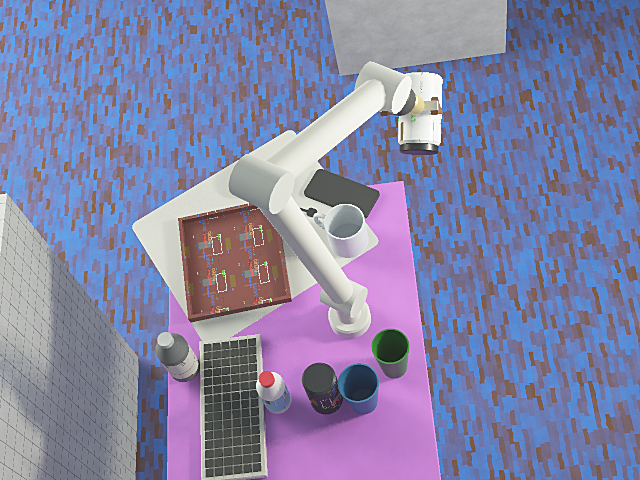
Which lies at a shorter distance from the camera: the cup @ (359, 387) or pixel (387, 101)?
Pixel (387, 101)
Which lies at a shorter distance from the camera: pixel (521, 359) or the bottle @ (177, 356)?
The bottle @ (177, 356)
What distance is the keyboard @ (232, 409) from the camera at? A rough figure will do. Write numbers in words.
Two hundred centimetres
What distance separates the bottle @ (177, 356) from the cup @ (359, 387)? A rough figure will do. Write numbers in words.
Thirty-seven centimetres
I need to know: is pixel (479, 386) nearer the camera than pixel (242, 203) is? (Y/N)
N
Guess how far the tray @ (232, 262) is from the lens. A rough figure will do. Write numbers in words.
Two hundred seventeen centimetres
What's the distance from my viewpoint to pixel (54, 372)? A rough figure will do. Write numbers in words.
Two hundred thirty-two centimetres
please estimate depth for pixel (248, 434)
A rough figure will do. Write numbers in words.
One hundred ninety-seven centimetres
